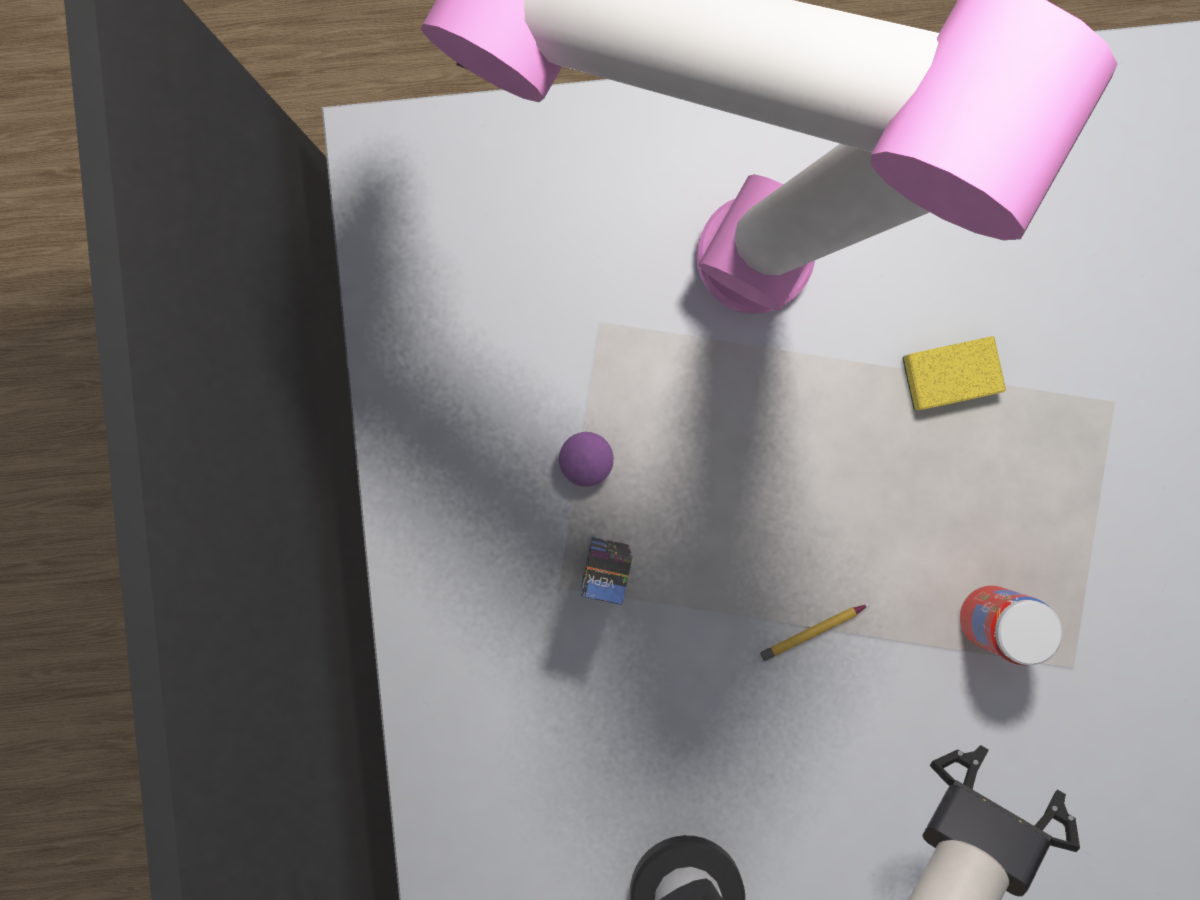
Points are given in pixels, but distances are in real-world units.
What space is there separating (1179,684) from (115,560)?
1475mm

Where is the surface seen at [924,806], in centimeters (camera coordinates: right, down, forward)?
(34.0, 37.4, 156.3)

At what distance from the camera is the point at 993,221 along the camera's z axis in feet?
2.610

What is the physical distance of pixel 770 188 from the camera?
4.676 ft

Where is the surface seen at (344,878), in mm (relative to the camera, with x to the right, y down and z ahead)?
(-261, 438, 1524)

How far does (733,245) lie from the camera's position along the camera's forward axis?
4.682 ft

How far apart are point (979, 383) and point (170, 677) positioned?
88.5 cm

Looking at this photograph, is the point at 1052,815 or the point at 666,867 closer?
the point at 1052,815

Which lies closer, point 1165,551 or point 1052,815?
point 1052,815

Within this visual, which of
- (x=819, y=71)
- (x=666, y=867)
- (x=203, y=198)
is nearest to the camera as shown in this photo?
(x=819, y=71)

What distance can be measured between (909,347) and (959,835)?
20.92 inches

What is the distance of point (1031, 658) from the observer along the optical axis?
1.412 metres

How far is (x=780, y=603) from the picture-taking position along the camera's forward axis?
1.561 m

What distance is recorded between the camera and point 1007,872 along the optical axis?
124.0 cm

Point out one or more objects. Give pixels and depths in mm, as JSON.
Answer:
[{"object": "box", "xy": [606, 571], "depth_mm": 1375}, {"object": "jar", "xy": [1011, 625], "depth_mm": 1413}]

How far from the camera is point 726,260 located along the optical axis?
1.426m

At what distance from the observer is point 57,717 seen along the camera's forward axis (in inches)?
86.86

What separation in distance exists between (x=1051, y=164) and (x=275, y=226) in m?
0.922
